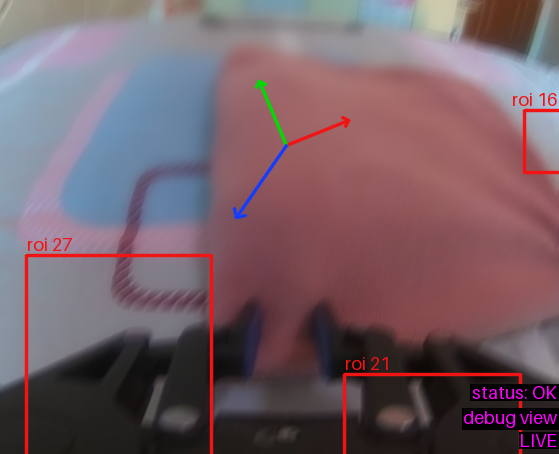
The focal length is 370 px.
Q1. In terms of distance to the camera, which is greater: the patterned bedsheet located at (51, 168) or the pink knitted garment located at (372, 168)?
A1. patterned bedsheet

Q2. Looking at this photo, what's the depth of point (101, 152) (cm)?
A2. 25.8

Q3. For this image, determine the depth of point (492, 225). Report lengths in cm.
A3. 18.1

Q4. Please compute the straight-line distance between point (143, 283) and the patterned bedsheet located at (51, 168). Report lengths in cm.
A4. 13.9

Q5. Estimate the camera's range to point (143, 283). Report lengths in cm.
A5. 18.5

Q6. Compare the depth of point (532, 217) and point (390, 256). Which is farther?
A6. point (532, 217)

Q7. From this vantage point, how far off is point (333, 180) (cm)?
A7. 17.9

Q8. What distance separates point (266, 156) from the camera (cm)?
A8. 18.8

